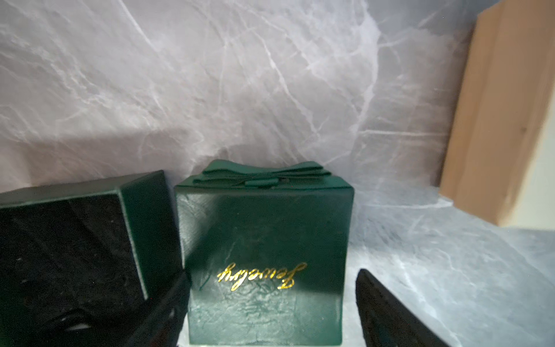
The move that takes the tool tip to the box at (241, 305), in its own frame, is 15 mm to the left, 7 mm down and 7 mm back.
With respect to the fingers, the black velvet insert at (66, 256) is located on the left.
